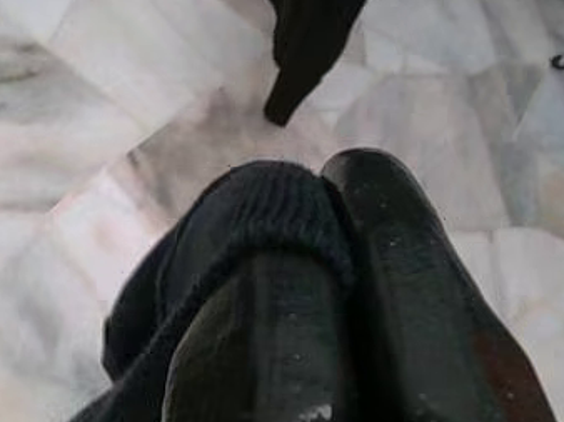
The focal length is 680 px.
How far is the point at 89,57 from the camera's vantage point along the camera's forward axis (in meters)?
1.03

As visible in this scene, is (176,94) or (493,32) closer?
(176,94)

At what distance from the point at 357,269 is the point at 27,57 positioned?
103.9 cm

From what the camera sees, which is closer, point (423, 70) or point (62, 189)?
point (62, 189)

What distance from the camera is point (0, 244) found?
0.84 metres

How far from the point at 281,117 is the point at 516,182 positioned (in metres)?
0.41

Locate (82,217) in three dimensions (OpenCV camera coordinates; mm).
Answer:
(-270, 9, 890)

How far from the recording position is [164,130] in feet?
3.27

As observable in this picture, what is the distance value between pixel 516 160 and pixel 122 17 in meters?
0.70

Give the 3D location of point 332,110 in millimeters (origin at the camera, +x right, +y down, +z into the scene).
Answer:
(82, -163, 1110)

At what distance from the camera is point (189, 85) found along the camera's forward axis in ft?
3.46

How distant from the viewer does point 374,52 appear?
3.969 feet

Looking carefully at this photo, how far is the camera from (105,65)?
1.03m

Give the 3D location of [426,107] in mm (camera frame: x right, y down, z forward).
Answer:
(244, -176, 1172)

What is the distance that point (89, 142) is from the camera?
0.95 m

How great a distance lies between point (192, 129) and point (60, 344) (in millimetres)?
384

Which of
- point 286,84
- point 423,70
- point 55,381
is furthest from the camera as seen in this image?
point 423,70

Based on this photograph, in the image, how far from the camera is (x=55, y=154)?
0.93 m

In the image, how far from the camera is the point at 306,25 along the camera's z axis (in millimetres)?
858

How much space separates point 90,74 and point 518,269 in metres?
0.72

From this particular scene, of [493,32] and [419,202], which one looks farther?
[493,32]

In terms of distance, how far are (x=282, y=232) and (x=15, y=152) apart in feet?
3.04

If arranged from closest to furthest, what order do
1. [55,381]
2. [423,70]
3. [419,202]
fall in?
[419,202] → [55,381] → [423,70]
